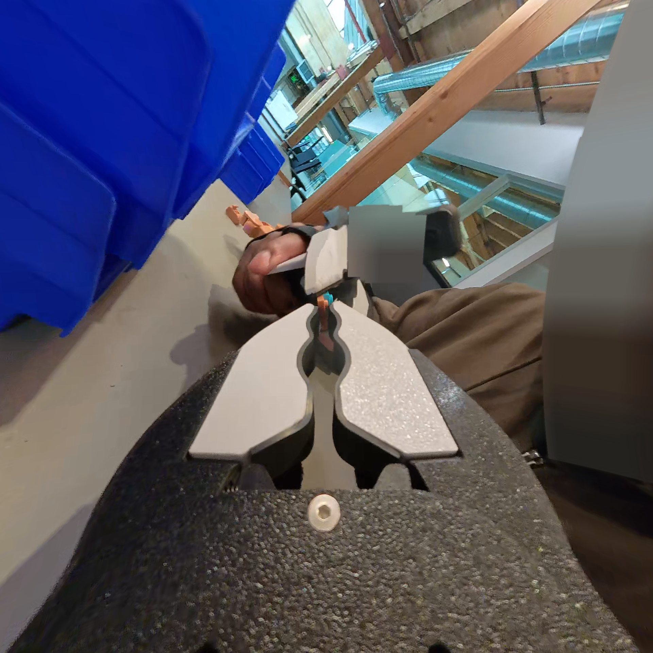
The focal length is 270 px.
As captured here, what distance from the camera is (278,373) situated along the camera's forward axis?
86 millimetres

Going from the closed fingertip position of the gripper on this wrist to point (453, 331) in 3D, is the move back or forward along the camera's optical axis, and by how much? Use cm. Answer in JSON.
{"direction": "forward", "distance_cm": 21.6}

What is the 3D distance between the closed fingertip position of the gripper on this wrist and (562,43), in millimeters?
2838

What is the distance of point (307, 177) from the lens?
16.366 ft

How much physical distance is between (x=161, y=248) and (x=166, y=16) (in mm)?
216

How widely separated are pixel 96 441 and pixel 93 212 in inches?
4.21

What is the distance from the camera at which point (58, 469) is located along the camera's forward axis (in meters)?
0.114

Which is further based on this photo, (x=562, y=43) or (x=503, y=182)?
(x=503, y=182)

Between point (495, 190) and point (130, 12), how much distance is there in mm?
3439

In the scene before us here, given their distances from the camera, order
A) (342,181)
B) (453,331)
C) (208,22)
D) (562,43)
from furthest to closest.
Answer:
(562,43) → (342,181) → (453,331) → (208,22)

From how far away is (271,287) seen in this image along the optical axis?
0.737 ft

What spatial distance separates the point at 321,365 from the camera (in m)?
0.379

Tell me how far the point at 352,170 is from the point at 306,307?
163.1 cm

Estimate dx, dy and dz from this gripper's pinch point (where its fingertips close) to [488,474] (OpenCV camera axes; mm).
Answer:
(36, 41, -85)

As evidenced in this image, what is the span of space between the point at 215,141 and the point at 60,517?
0.492 feet

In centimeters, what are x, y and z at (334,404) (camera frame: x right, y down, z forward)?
(0.2, 2.1, 7.6)

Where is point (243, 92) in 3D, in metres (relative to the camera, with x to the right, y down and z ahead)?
(-0.022, -0.063, 0.074)

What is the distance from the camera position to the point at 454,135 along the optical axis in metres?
3.798

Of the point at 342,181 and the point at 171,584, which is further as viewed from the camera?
the point at 342,181

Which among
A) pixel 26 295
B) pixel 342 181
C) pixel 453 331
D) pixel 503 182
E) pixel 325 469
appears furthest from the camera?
pixel 503 182

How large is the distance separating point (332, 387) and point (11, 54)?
353 millimetres

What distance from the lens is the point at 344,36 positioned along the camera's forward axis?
4929 millimetres

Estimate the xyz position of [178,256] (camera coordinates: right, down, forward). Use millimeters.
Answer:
(-141, -67, 261)

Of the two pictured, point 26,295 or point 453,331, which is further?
point 453,331

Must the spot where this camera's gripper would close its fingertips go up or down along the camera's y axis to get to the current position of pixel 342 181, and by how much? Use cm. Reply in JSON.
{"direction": "up", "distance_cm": 80.1}

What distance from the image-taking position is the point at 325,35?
4881 millimetres

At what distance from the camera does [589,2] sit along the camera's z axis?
1202mm
